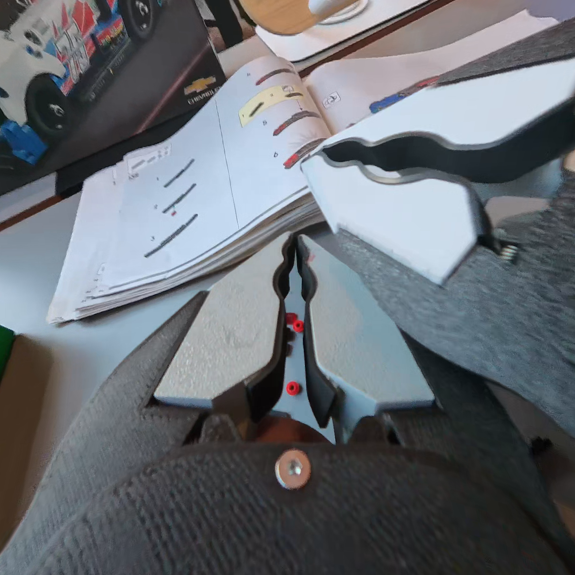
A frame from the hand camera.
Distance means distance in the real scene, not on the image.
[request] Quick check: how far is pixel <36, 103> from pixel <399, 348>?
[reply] ~0.446 m.
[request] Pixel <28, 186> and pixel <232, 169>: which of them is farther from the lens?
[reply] Pixel <28, 186>.
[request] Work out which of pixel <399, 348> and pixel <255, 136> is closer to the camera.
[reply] Pixel <399, 348>.
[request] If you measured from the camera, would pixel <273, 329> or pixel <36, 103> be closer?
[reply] Pixel <273, 329>.
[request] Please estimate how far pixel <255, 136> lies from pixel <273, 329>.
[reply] ~0.203 m.
